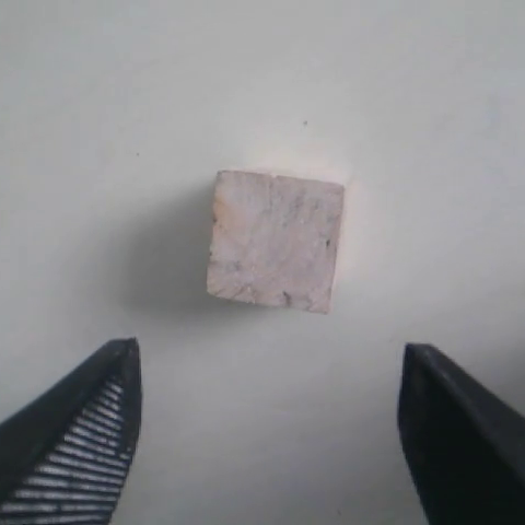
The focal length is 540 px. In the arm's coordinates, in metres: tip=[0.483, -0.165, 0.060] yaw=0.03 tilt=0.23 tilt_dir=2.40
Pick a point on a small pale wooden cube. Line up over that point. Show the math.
Small pale wooden cube: at (276, 235)
Spot straight below the gripper: (298, 320)
Error right in the picture: about -0.007 m
Error up in the picture: about 0.025 m
Picture right, in the arm's axes = (cos(yaw), sin(yaw)) = (cos(0.03), sin(0.03)) = (1.000, 0.030)
Picture up, in the arm's axes = (-sin(yaw), cos(yaw)) = (-0.030, 1.000)
Move = error right * picture right + error up * picture up = -0.007 * (1.000, 0.030) + 0.025 * (-0.030, 1.000) = (-0.008, 0.025) m
Target = tip + move = (0.483, -0.165) + (-0.008, 0.025) = (0.475, -0.140) m
Distance to move = sqrt((-0.008)^2 + 0.025^2) = 0.026 m
Lined up already (within 0.02 m)? 0.026 >= 0.02, so no
